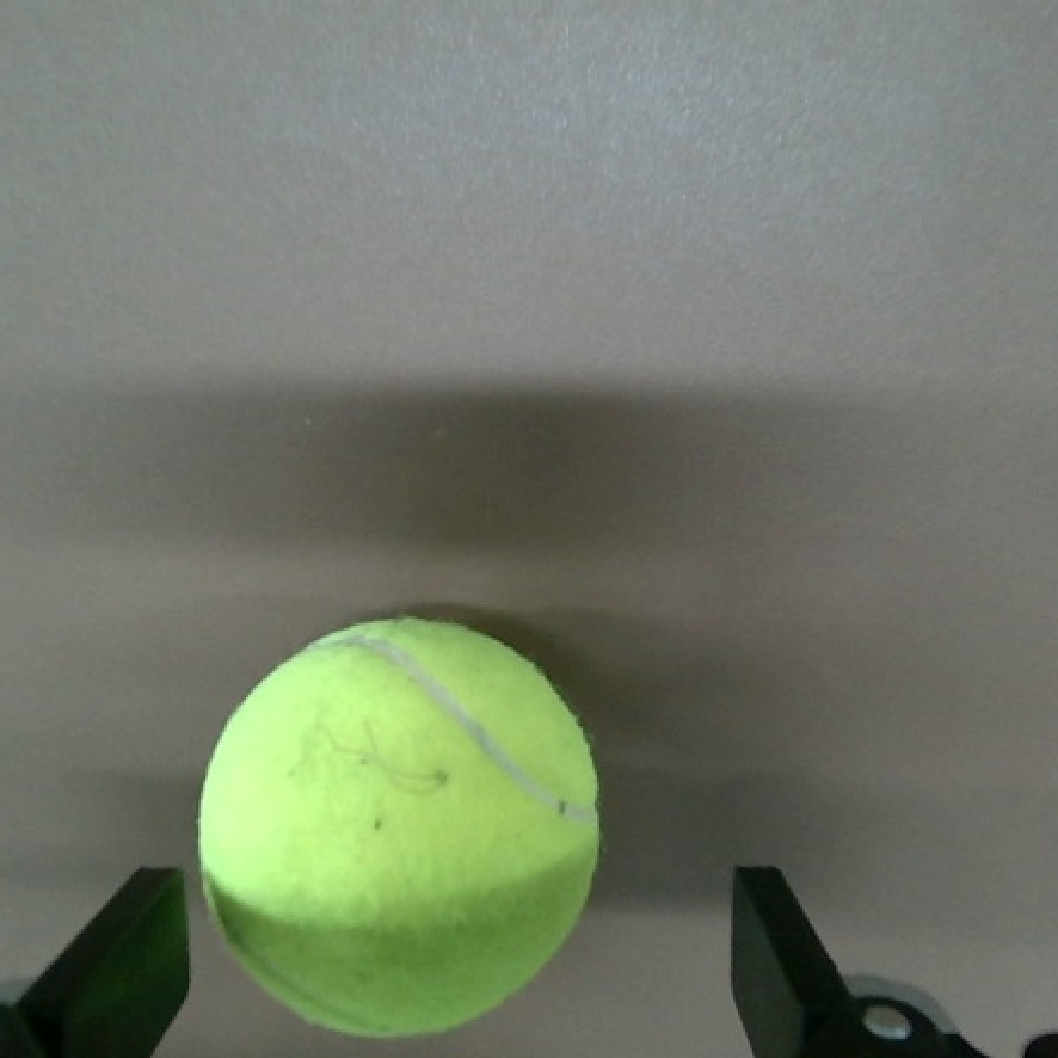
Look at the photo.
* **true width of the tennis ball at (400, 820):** 6.1 centimetres
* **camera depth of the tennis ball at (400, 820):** 12.9 centimetres
